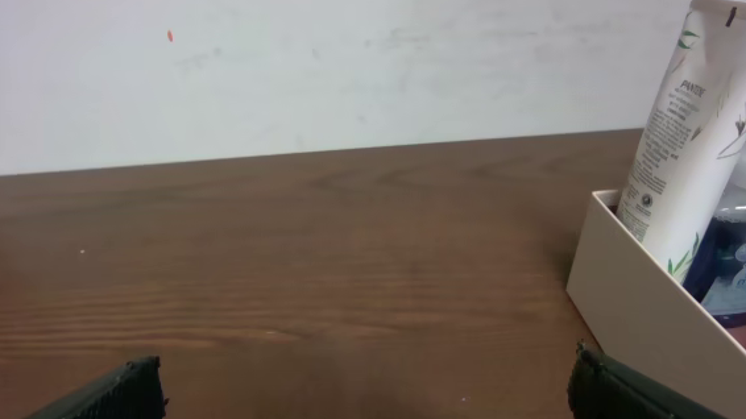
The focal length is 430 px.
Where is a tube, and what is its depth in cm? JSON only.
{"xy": [716, 82], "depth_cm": 21.0}
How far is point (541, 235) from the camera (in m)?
0.413
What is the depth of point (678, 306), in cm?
21.2
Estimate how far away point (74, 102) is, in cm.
55.5
